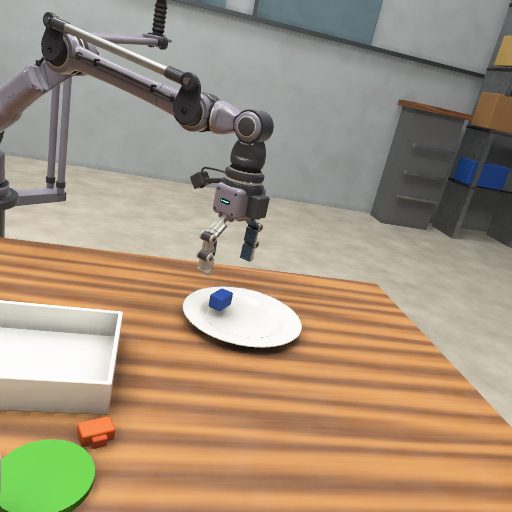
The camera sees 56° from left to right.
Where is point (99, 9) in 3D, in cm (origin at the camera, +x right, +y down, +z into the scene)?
(-150.2, -236.5, 457.8)

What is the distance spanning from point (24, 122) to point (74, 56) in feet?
15.135

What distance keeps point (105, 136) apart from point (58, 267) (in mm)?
4502

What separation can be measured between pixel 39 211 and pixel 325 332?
3.275 metres

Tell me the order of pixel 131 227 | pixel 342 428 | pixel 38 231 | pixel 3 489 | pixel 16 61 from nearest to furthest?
pixel 3 489 < pixel 342 428 < pixel 38 231 < pixel 131 227 < pixel 16 61

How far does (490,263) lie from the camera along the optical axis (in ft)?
16.023

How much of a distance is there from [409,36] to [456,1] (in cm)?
60.6

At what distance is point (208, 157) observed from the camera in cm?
530.1

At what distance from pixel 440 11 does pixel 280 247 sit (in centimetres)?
334.3

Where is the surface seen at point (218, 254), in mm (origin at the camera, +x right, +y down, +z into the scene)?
(-277, -11, 3527)

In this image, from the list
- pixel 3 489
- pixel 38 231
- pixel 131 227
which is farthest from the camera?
pixel 131 227

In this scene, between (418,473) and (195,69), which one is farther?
(195,69)

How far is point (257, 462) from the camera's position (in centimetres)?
53.8

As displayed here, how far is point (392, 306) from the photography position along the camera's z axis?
104.1 centimetres

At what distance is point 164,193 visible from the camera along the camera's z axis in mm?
4792

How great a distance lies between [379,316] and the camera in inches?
38.50

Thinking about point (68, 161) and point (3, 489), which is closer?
point (3, 489)

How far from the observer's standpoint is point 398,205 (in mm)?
5501

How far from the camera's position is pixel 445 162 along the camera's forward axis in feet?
17.717

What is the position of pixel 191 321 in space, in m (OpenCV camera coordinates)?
(-0.104, 0.106, 0.771)

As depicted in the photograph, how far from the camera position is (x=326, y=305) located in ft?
3.196

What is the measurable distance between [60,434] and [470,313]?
3455 mm
